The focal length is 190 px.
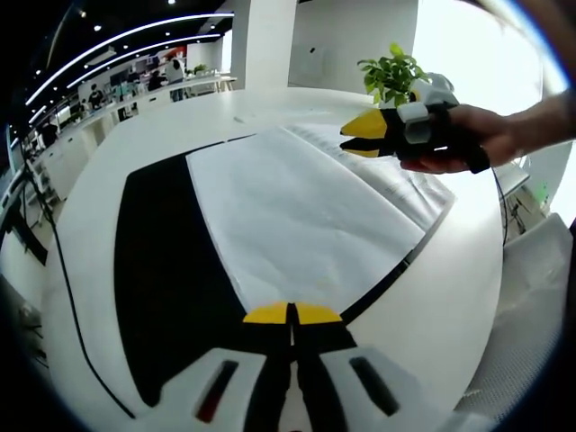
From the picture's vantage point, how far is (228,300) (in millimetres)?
121

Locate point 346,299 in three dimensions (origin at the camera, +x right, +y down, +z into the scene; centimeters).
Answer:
(4.2, 6.2, 12.7)

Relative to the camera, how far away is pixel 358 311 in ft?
0.40

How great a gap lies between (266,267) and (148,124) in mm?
610

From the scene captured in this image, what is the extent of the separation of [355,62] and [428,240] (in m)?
2.98

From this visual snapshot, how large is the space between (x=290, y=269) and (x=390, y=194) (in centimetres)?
15.9

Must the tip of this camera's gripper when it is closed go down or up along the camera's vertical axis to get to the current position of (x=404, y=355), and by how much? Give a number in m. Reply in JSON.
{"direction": "down", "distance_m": 0.047}

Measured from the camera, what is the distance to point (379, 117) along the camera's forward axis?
0.16m

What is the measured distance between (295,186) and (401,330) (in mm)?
181

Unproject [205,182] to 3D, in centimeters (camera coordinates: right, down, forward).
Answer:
(-10.4, -4.2, 21.5)

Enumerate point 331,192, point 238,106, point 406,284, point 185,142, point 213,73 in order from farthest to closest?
point 213,73
point 238,106
point 185,142
point 331,192
point 406,284

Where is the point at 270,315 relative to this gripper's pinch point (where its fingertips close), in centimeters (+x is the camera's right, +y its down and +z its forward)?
(-1.4, -0.6, -2.5)

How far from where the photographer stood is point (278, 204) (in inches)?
7.58

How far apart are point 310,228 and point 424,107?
0.17 metres

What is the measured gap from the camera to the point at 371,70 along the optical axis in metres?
0.63

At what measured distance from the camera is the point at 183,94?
2.97 metres

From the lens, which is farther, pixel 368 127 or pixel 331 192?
pixel 331 192

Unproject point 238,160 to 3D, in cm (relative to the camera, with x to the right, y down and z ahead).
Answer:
(-7.3, -7.8, 25.1)

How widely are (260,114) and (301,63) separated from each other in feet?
10.70

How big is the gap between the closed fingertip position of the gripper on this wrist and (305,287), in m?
0.02

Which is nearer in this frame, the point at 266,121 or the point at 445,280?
the point at 445,280

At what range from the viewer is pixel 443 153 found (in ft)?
0.50

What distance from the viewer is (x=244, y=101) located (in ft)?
1.88

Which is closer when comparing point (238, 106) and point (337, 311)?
point (337, 311)

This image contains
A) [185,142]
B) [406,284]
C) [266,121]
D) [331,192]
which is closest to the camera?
[406,284]

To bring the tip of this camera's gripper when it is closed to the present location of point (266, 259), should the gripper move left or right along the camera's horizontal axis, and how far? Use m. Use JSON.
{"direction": "left", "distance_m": 0.022}

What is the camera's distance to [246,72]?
2038 millimetres
